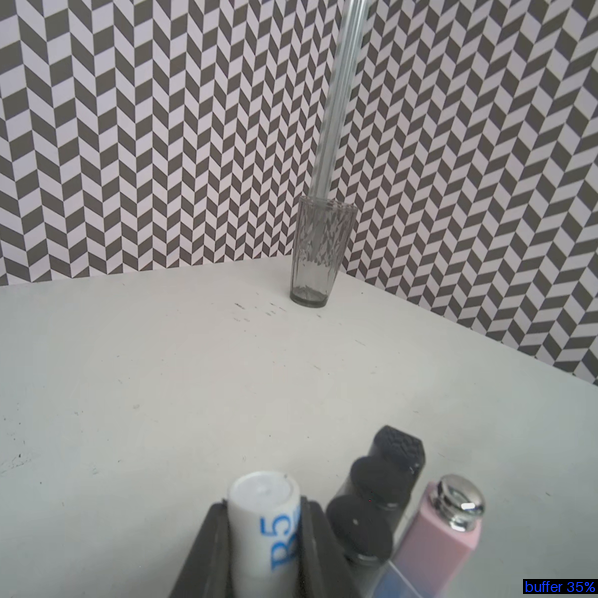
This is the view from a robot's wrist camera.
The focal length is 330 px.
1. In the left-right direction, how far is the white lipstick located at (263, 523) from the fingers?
0.1 in right
